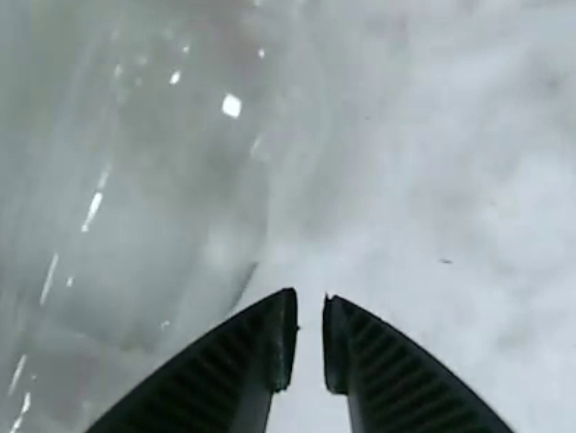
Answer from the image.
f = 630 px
between the point at (59,49) and the point at (17,304) which is further from camera
The point at (17,304)

what is distance of the point at (316,198) to the camera
Answer in cm. Round it. Write numbers in words.
Thirteen centimetres

What distance is the point at (377,305) from the camera at in cm? Round it. Write numbers in words.
Fourteen centimetres

depth of the point at (543,339)
Answer in cm. Round it. Write numbers in words.
Fourteen centimetres

From where this photo was taken, how far away is the point at (45,255) in cm? Round it. Write numbers in words.
Fifteen centimetres

What's the 3D distance the point at (59,49) to the point at (316,198) in cm? Round it. Write numbers in words.
Six centimetres

